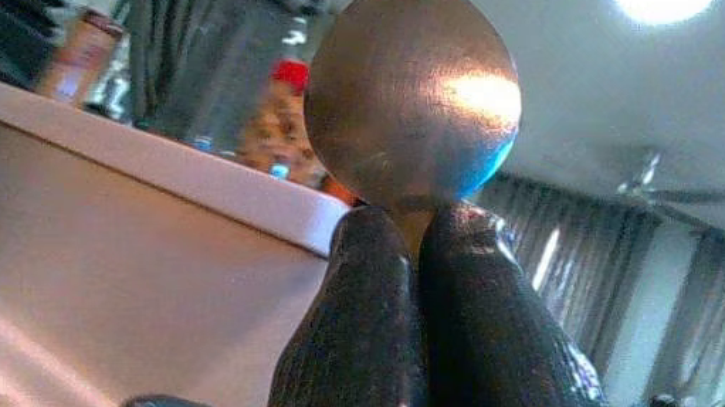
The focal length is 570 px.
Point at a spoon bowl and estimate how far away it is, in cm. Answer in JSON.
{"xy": [413, 91], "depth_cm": 10.4}
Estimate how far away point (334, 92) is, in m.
0.108
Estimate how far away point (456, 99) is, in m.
0.104
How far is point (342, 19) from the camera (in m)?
0.116
